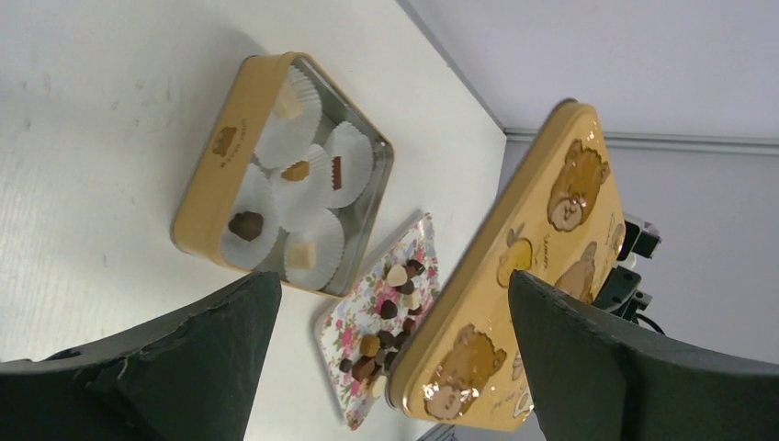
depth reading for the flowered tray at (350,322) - 21.1 inches
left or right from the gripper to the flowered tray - left
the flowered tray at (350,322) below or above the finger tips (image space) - below
